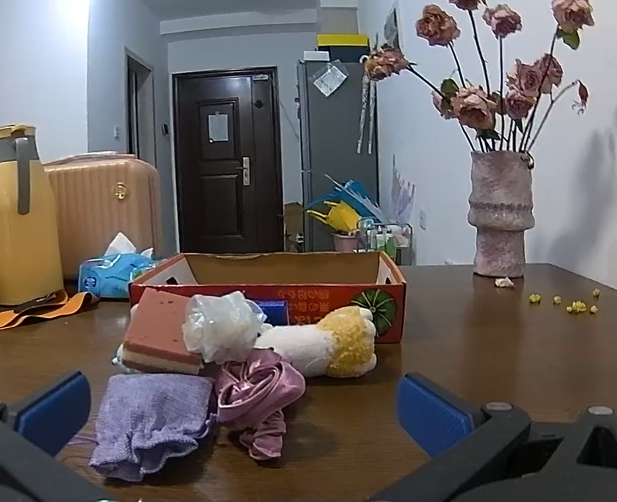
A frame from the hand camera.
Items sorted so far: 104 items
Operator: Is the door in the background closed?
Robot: Yes, the door in the background is closed.
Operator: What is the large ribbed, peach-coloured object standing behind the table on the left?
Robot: It is a suitcase.
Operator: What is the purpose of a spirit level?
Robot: A spirit level is used to check whether a surface is horizontal or vertical.
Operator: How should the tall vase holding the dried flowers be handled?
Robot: Gently, keeping it upright.
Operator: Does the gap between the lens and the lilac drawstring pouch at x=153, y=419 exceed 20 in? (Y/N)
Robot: N
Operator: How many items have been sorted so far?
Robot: A total of 104 items have been sorted so far.
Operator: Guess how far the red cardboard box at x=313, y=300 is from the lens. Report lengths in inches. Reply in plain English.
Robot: About 20.9 in from the camera.
